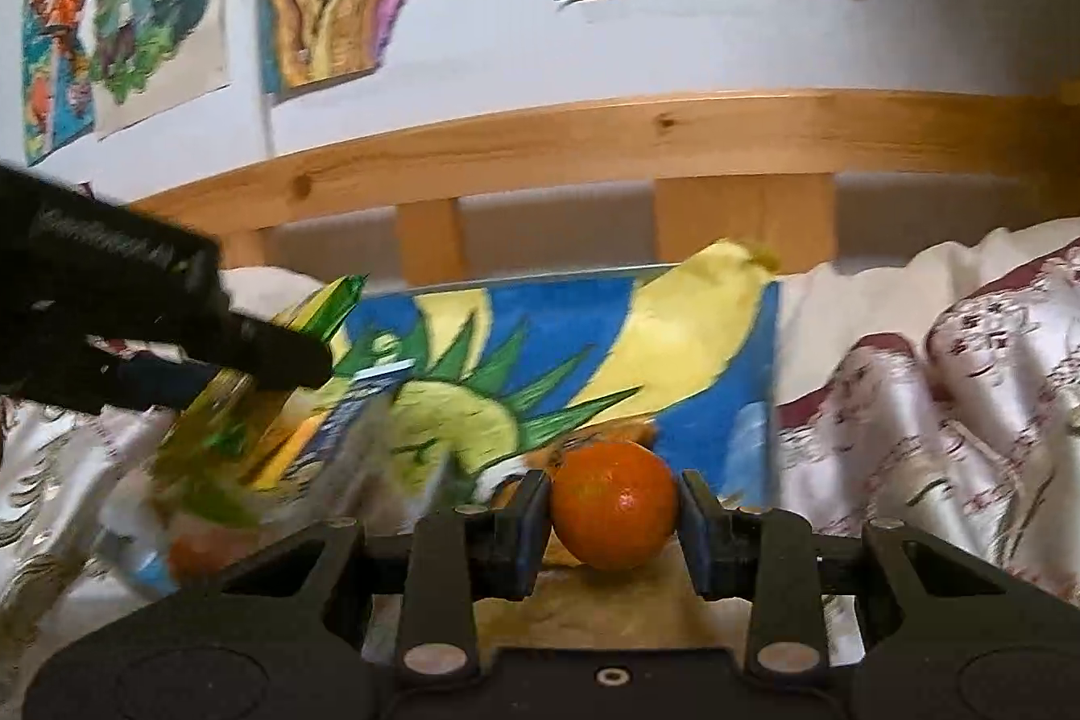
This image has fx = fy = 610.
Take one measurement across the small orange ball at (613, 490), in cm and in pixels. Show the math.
Physical size: about 3.0 cm
Opposite edges: (610, 440), (618, 570)
Apparent size = sqrt((618 - 610)^2 + (570 - 440)^2) = 130 px
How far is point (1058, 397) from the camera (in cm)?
16.5
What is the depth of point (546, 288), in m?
0.370
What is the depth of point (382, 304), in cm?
40.5
